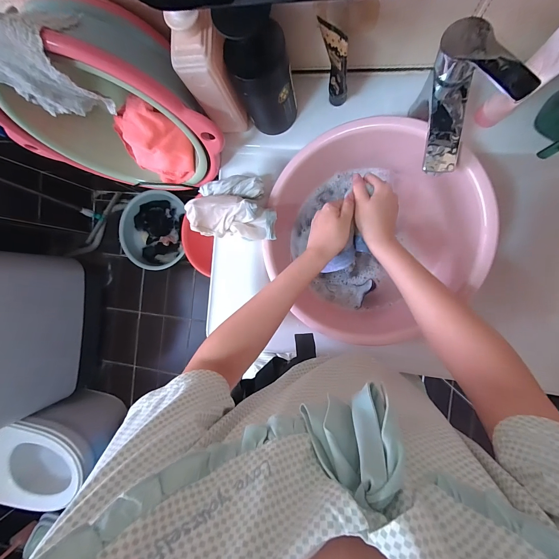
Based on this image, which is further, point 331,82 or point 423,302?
point 331,82

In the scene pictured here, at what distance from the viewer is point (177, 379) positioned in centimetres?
30.8

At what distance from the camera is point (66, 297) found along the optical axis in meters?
1.359

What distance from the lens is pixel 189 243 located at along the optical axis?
107.8cm

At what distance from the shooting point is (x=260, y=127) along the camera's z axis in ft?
1.603

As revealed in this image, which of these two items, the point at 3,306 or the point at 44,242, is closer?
the point at 3,306

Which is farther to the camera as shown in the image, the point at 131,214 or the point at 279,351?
the point at 131,214

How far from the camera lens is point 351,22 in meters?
0.368

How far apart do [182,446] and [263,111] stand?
18.29 inches

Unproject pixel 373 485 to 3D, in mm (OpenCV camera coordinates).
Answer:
(59, 130, 173)

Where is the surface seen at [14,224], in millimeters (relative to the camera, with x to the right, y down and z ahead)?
(-1207, -249, 1246)

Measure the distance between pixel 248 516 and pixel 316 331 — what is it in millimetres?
321

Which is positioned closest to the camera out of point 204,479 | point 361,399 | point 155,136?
point 204,479

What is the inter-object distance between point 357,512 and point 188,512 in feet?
0.342

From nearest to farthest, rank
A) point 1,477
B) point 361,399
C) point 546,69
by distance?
point 361,399
point 546,69
point 1,477

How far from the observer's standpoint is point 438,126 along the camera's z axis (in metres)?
0.351

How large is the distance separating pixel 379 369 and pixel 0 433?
164.6 centimetres

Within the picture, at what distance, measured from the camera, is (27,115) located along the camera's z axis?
0.444 m

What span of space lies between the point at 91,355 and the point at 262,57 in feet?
5.572

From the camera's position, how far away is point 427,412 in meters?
0.270

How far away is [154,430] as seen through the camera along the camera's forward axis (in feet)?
0.781

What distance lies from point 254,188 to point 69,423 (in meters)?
1.705

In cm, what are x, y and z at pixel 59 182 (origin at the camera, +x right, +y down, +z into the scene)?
(-113.3, -49.9, 140.7)
